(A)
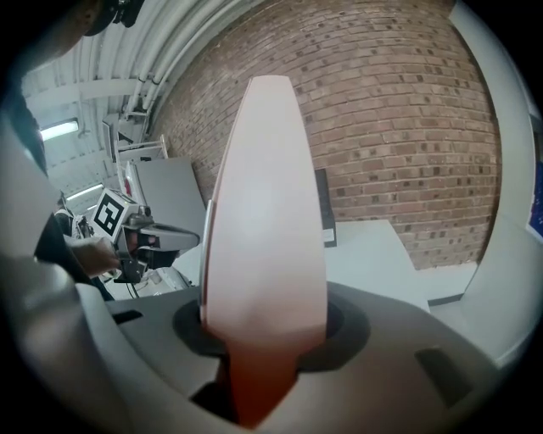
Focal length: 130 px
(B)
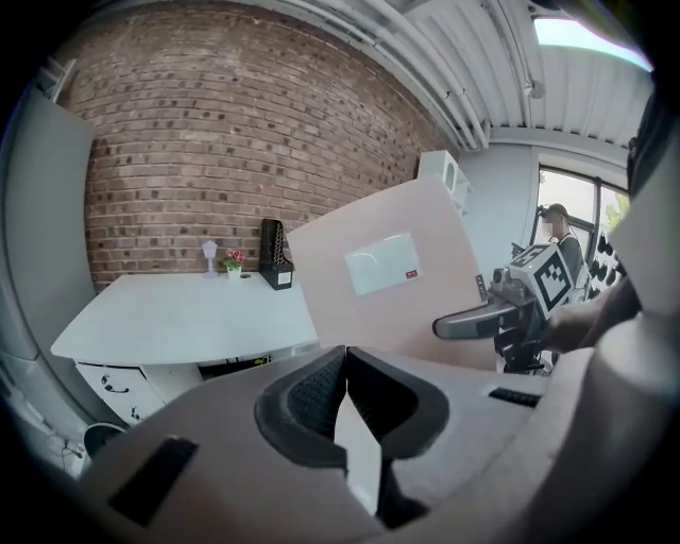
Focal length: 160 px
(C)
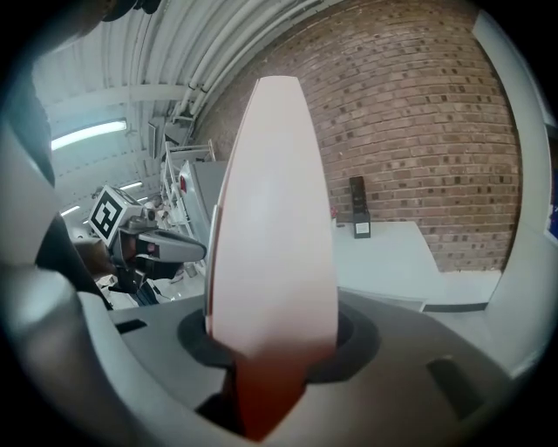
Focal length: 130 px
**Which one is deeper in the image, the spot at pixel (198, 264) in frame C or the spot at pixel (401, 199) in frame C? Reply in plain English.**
Between the spot at pixel (401, 199) in frame C and the spot at pixel (198, 264) in frame C, the greater distance from the camera belongs to the spot at pixel (198, 264) in frame C.

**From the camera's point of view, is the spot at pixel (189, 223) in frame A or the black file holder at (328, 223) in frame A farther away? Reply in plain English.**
From the camera's viewpoint, the farther of the black file holder at (328, 223) in frame A and the spot at pixel (189, 223) in frame A is the spot at pixel (189, 223) in frame A.

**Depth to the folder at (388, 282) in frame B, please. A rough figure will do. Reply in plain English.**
The camera sees the folder at (388, 282) in frame B at a depth of 19 cm.

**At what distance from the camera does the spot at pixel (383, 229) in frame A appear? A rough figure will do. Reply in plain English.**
Looking through the camera, the spot at pixel (383, 229) in frame A is about 48 cm away.

